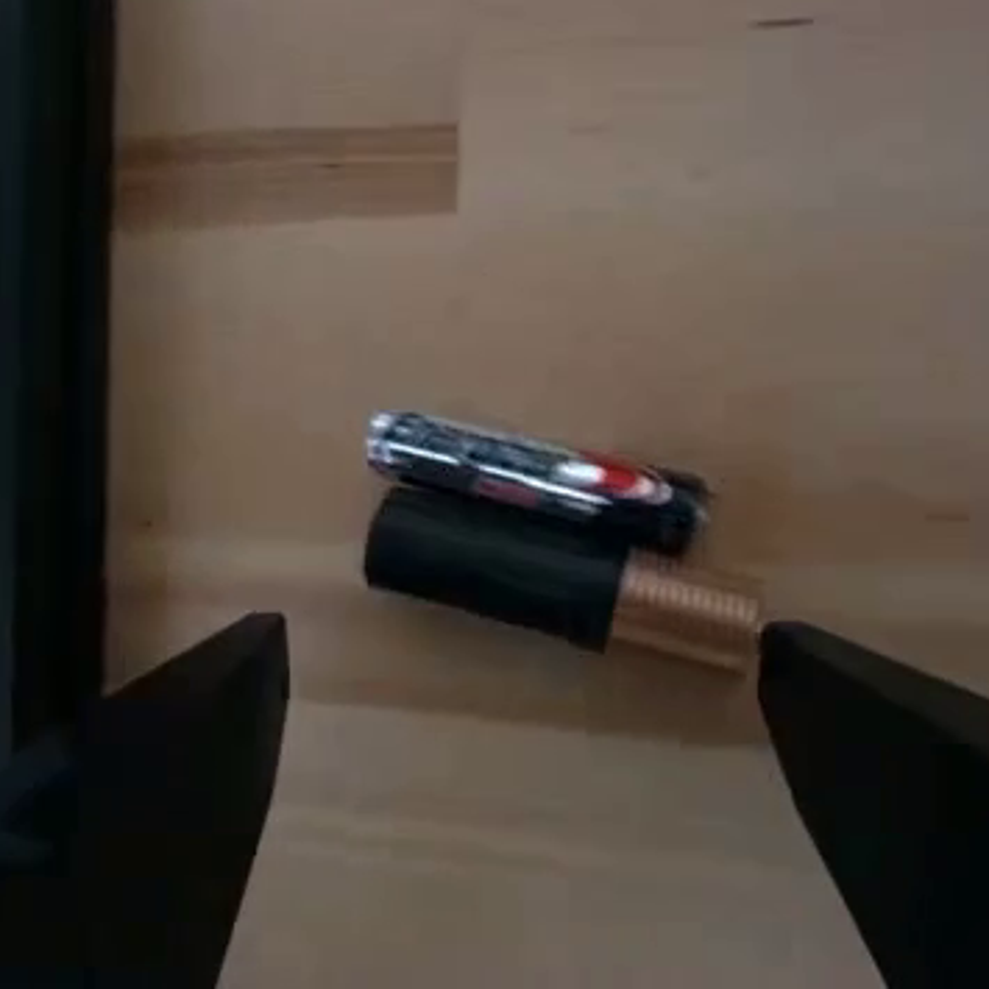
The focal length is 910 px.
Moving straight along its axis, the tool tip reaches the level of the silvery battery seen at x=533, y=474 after 1 cm.
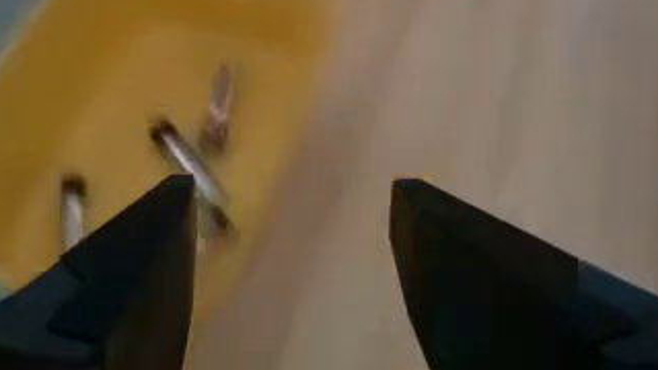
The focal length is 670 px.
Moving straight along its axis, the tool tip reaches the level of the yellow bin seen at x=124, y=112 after 17 cm.
